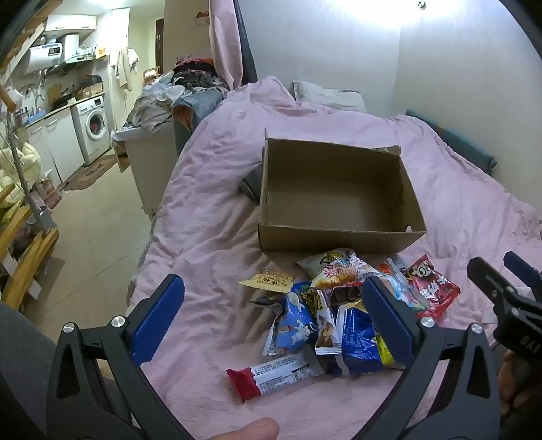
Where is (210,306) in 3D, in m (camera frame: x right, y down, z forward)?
(-0.085, 0.122, 0.260)

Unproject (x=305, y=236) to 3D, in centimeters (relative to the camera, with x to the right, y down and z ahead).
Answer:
(4.7, 2.7, 29.8)

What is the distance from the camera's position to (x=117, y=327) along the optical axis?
5.7 cm

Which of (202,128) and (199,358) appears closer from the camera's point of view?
(199,358)

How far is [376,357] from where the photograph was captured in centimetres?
17.1

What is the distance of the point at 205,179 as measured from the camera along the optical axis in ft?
1.588

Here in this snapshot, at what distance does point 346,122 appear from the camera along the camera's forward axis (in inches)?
38.74

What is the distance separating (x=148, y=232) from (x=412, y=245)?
1194 mm

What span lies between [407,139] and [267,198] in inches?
38.38

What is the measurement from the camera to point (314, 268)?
0.967 feet

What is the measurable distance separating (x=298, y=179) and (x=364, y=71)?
1.710m

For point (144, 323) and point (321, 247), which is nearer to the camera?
point (144, 323)

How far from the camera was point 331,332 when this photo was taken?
0.188m

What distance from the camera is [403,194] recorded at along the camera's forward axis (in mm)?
355

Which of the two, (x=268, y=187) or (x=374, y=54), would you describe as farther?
(x=374, y=54)

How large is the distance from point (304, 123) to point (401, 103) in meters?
1.261

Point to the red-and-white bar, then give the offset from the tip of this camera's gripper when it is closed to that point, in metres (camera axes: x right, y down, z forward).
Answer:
(271, 374), offset (0.000, 0.132, 0.045)

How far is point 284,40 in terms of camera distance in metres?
1.232
